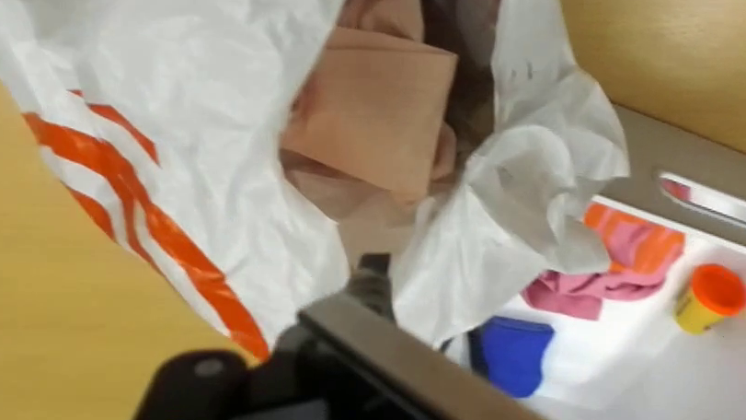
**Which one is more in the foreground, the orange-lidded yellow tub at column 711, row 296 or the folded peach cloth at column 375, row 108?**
folded peach cloth

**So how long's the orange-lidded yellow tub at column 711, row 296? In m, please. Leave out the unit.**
0.068

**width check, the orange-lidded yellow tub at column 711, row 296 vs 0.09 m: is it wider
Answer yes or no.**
no

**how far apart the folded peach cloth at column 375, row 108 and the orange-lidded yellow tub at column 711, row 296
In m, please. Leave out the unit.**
0.354

